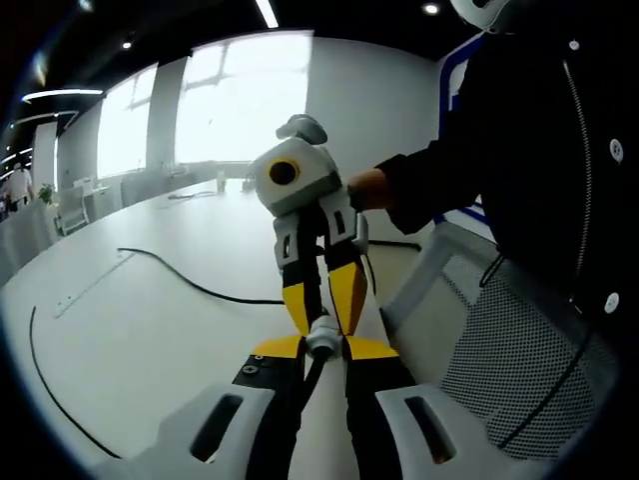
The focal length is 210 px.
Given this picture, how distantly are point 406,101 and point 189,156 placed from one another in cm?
278.5

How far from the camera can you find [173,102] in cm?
187.2

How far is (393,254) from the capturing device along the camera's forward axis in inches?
96.89

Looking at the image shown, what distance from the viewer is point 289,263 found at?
17.9 cm

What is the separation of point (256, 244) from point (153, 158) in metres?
3.058

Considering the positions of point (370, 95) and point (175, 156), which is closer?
point (370, 95)

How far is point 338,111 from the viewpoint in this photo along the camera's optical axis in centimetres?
198.3

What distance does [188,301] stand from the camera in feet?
0.926

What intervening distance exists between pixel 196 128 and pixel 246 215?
2.364 m

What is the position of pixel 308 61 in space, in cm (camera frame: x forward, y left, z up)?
(178.2, 17.3, 209.6)

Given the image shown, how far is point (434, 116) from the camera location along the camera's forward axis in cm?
188.8

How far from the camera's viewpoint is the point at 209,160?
87.68 inches

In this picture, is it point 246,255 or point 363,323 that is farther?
point 246,255

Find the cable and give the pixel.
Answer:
(314, 377)

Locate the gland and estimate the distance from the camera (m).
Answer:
[322,338], 0.110 m

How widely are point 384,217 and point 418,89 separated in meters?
1.661

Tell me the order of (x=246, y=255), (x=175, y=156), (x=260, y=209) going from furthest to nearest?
(x=175, y=156) > (x=260, y=209) > (x=246, y=255)

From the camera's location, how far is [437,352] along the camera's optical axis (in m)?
0.194

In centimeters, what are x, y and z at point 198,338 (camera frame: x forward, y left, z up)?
(22.1, 16.4, -12.6)
